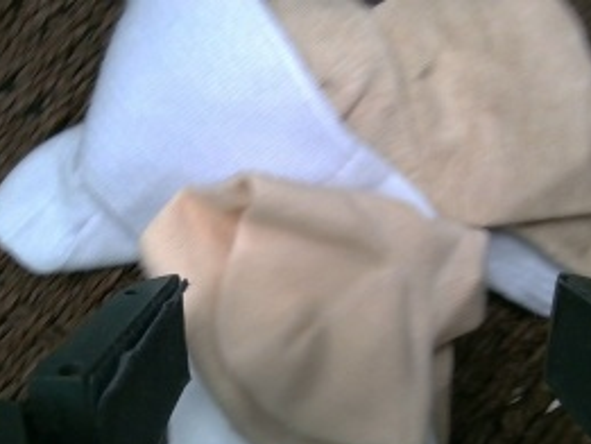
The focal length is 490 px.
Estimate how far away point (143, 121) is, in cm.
13.3
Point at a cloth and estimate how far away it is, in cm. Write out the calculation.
Location: (333, 300)
Opposite edges: (254, 442), (344, 190)
Size in the image = √((344 − 254)² + (442 − 190)²) = 268 px
Actual size ≈ 6.6 cm
Distance = focal length × actual size / size in the image = 490 × 6.6 / 268 = 12.1 cm
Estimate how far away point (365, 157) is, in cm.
14.4
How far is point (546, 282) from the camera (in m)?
0.162
